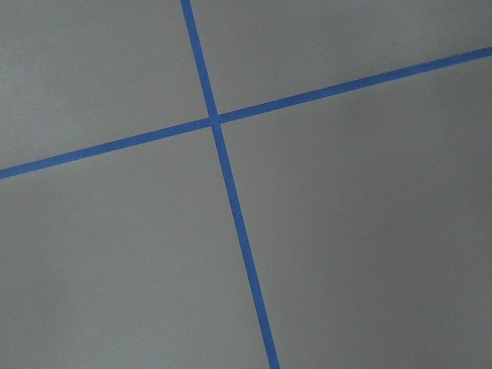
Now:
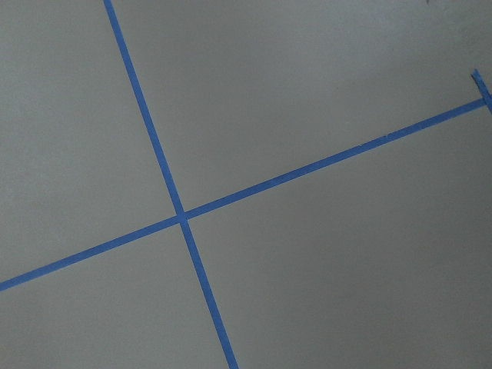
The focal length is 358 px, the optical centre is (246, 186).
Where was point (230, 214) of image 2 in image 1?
[269, 123]
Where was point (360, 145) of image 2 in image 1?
[427, 63]
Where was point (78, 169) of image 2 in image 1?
[100, 51]
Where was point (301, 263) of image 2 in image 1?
[342, 186]
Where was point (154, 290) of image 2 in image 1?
[175, 196]
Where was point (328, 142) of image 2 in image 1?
[391, 55]
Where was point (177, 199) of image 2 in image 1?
[211, 99]
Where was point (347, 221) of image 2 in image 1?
[400, 147]
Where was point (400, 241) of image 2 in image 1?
[455, 174]
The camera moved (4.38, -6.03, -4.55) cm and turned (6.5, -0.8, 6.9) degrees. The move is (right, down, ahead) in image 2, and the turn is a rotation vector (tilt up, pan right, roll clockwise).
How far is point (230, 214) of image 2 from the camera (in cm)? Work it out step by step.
Same point in image 1: (269, 123)
Lens distortion: small
Corrected for the turn = (269, 123) rotated by (-6.5, 0.8, -6.9) degrees = (268, 162)
Parallax in y = 162 - 214 = -52 px
Pixels from centre = 162 - 186 = -24 px
Depth = (focal length * move down - pixels from centre * move ahead) / parallax = (358 * (-6.03) - (-24) * (-4.55)) / (-52) = (-2158.74 - 109.2) / (-52) = -2267.94 / (-52) = 43.6 cm
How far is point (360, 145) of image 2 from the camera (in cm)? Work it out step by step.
Same point in image 1: (427, 63)
Lens distortion: small
Corrected for the turn = (427, 63) rotated by (-6.5, 0.8, -6.9) degrees = (414, 86)
Parallax in y = 86 - 145 = -59 px
Pixels from centre = 86 - 186 = -100 px
Depth = (focal length * move down - pixels from centre * move ahead) / parallax = (358 * (-6.03) - (-100) * (-4.55)) / (-59) = (-2158.74 - 455) / (-59) = -2613.74 / (-59) = 44.3 cm
